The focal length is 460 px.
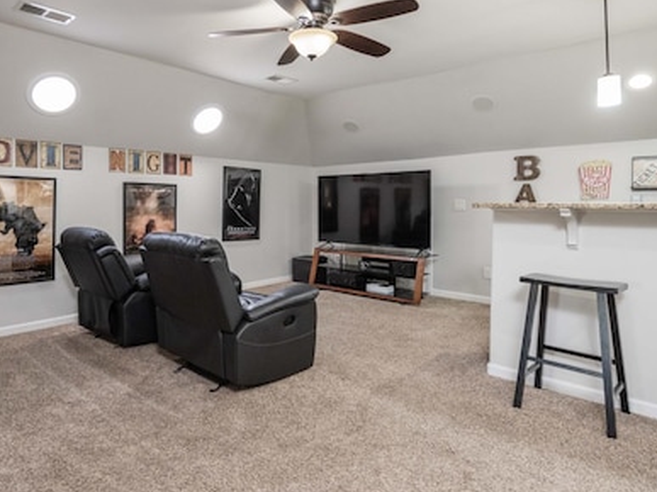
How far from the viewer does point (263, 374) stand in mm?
3049

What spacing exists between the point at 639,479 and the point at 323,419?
4.82 ft

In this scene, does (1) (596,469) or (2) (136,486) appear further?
(1) (596,469)

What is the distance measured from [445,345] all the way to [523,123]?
109 inches

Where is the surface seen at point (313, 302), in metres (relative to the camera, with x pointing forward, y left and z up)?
(3.35, 0.13, -0.41)

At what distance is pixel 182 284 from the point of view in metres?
2.94

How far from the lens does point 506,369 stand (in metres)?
3.48

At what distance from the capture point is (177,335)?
10.8 feet

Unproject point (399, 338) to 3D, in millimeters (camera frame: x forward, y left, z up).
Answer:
(4485, -634, -872)

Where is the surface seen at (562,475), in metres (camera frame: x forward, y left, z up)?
(2.31, -1.05, -1.05)

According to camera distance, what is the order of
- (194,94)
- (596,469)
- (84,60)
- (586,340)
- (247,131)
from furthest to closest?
(247,131), (194,94), (84,60), (586,340), (596,469)

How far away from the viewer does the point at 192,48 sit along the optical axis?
394 cm

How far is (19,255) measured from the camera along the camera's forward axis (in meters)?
4.04

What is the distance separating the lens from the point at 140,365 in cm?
334

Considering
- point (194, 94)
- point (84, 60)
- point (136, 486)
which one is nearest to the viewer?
point (136, 486)

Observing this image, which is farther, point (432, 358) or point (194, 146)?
point (194, 146)

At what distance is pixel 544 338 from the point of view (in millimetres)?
3287

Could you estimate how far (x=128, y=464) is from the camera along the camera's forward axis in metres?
2.08

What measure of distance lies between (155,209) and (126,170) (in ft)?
1.88

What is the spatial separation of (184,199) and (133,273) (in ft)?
6.77

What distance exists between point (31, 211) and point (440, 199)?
5.01 metres

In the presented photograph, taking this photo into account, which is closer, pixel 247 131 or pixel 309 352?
pixel 309 352

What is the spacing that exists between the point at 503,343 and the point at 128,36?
12.4ft
